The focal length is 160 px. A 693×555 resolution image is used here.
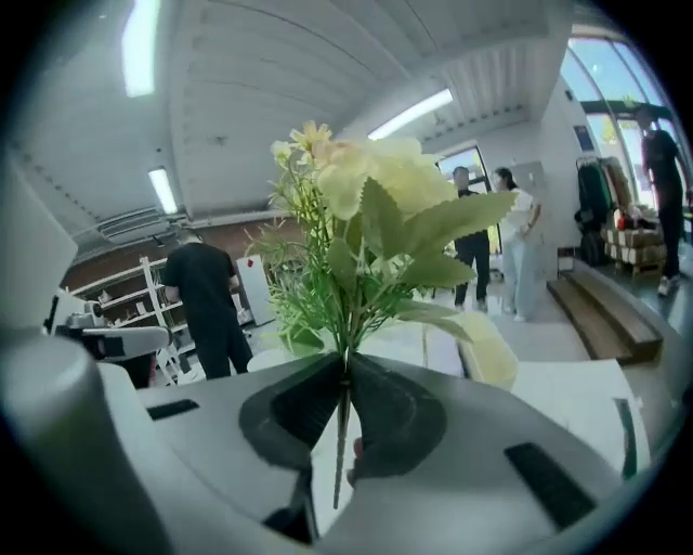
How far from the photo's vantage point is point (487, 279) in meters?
1.640

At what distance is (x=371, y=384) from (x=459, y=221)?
0.338ft

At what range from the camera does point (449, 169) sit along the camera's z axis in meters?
2.662

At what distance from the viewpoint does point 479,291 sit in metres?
1.724

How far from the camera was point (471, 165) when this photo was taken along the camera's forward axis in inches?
92.84

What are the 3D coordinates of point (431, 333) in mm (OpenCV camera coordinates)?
(193, 131, 336)

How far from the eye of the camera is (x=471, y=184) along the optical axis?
250.4cm

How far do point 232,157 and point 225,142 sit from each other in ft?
1.190

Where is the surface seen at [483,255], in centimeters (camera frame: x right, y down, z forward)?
(157.8, -23.4, 155.1)

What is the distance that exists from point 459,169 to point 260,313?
14.050 feet

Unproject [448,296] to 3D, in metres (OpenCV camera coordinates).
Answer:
(1.622, 0.329, 2.331)

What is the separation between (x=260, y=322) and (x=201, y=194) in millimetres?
2907

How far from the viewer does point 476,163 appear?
2272 millimetres

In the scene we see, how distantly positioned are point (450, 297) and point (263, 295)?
3652 mm

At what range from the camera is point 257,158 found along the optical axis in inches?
80.33

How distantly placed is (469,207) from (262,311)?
3968 millimetres

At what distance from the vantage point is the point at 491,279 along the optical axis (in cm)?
229.8

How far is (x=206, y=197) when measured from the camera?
244.1cm

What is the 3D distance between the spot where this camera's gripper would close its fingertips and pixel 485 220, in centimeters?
12.9
